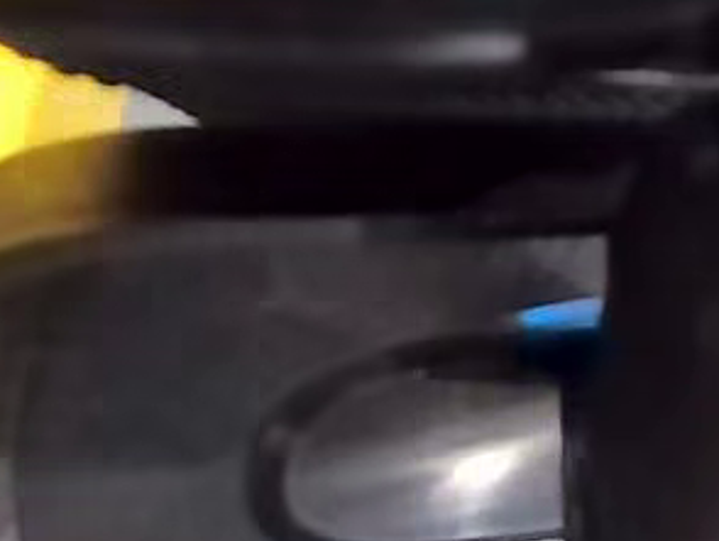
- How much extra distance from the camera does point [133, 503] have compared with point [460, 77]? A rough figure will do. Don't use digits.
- Five centimetres.
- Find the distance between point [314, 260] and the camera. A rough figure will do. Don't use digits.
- Eight centimetres.
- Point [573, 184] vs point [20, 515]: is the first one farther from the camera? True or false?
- False.
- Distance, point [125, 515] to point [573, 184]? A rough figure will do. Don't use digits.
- Eight centimetres.
